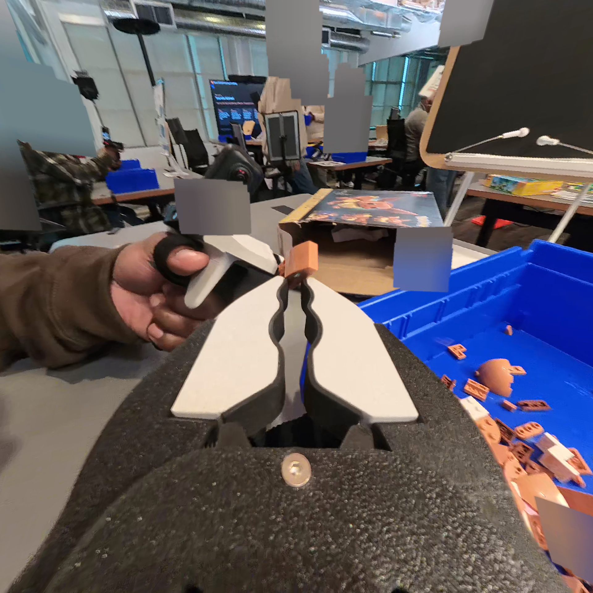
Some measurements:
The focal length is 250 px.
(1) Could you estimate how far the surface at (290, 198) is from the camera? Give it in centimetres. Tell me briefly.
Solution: That's 88.3 cm.
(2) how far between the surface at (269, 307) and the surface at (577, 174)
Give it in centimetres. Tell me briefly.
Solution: roughly 42.3 cm
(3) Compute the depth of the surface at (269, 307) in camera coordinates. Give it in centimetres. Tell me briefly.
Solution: I'd say 10.2 cm.
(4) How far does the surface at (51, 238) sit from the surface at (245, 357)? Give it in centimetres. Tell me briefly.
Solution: They're about 181.5 cm apart.
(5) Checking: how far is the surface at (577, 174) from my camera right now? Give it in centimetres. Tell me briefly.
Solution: I'd say 29.6 cm.
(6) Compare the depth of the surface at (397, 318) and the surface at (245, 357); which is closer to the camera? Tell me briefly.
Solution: The surface at (245, 357) is closer.
